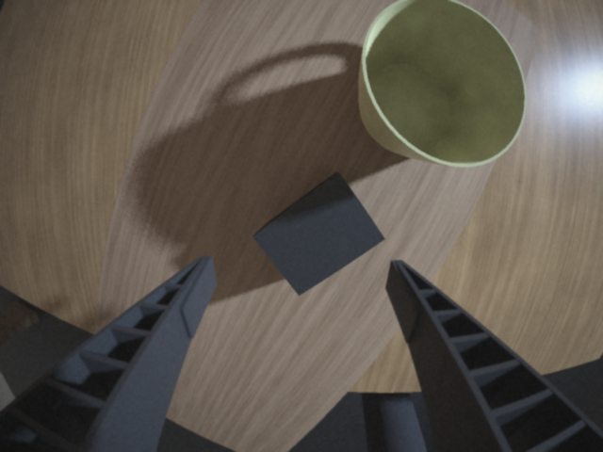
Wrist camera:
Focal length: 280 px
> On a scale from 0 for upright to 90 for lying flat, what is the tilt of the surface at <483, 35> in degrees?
3°.
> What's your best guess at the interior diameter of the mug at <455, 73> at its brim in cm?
8.2 cm.
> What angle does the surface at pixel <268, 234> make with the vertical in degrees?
90°.
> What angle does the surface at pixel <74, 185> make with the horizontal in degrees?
0°.
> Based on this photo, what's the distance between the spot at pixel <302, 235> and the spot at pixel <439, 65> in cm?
14.7 cm.
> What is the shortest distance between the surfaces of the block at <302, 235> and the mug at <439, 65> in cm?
3.0 cm.
